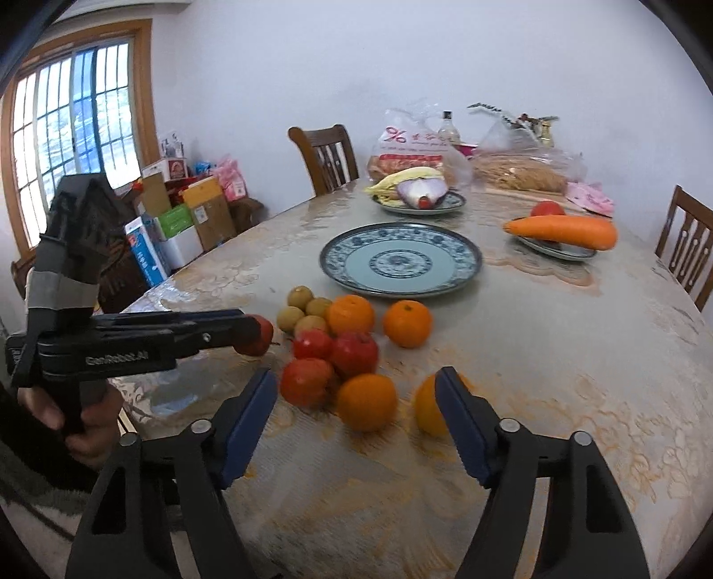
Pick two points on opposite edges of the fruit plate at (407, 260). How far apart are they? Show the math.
Real span: about 17.4 cm
Edges: (319, 260), (482, 260)
Span in the image = 482 - 319 = 163 px
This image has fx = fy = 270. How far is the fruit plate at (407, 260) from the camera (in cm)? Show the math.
Depth = focal length * real span / span in the image = 270 * 17.4 / 163 = 28.8 cm
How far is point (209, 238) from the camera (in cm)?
154.3
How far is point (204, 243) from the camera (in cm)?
151.5
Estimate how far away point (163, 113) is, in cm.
133.8
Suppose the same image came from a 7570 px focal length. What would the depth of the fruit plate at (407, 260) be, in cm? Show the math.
Depth = focal length * real span / span in the image = 7570 * 17.4 / 163 = 808.1 cm
